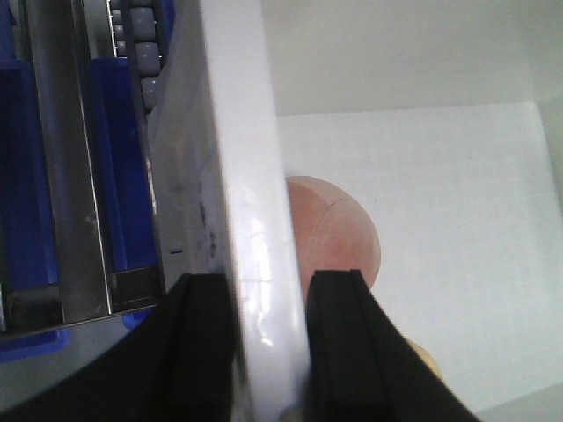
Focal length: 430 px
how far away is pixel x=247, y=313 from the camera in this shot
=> 0.090 metres.
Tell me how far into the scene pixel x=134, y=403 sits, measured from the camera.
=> 0.065 metres.
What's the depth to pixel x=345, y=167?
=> 0.354 metres.
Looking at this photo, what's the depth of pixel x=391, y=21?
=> 0.216 metres.
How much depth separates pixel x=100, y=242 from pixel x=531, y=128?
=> 0.093 metres.
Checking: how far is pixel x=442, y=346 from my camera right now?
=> 0.356 metres.
